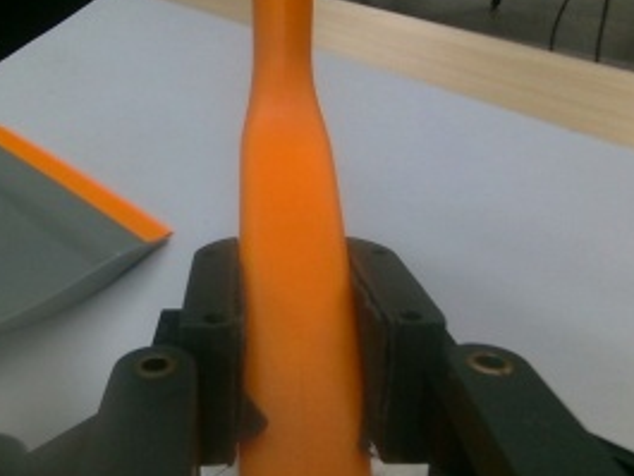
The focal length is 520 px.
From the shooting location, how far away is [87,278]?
0.236 meters

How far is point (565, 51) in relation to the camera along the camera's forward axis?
1.340 meters

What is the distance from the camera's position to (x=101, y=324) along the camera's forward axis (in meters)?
0.243

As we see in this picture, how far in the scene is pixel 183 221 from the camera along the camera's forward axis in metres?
0.283

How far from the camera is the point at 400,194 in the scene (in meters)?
0.292

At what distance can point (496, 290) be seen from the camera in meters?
0.253

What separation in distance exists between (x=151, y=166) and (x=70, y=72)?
137 mm

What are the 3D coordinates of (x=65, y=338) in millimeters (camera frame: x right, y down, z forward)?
(-122, 49, 238)

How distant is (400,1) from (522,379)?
1.782 m

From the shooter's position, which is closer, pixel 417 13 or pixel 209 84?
pixel 209 84

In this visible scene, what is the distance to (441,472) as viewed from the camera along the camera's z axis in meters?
0.072

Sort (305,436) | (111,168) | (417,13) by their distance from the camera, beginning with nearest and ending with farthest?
(305,436) → (111,168) → (417,13)

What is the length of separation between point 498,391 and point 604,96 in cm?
36.0

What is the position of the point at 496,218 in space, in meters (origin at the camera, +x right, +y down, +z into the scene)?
(0.090, -0.010, 0.280)

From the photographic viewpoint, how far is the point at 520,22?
1540 mm

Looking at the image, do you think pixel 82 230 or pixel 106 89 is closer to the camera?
pixel 82 230

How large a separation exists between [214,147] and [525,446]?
288 mm

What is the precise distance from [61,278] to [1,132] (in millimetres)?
143

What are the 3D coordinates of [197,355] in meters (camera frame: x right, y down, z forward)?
(-0.017, 0.017, 0.072)

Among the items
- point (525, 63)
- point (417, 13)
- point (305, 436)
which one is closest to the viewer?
point (305, 436)

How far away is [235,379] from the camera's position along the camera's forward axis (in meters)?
0.074

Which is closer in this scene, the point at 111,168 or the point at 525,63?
the point at 111,168

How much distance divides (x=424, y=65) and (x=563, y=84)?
0.300 feet
